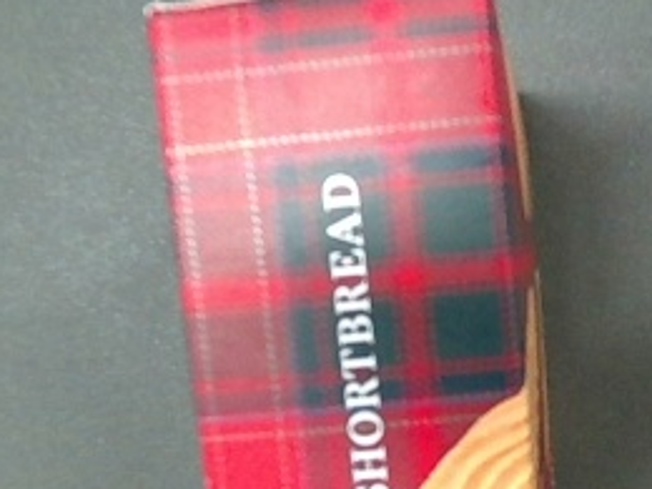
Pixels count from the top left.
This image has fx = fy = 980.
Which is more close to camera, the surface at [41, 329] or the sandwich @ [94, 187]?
I can't answer that: there isn't a sandwich in the photo.

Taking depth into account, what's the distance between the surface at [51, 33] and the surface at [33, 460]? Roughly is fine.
10 centimeters

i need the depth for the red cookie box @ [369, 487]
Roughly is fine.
11 centimeters

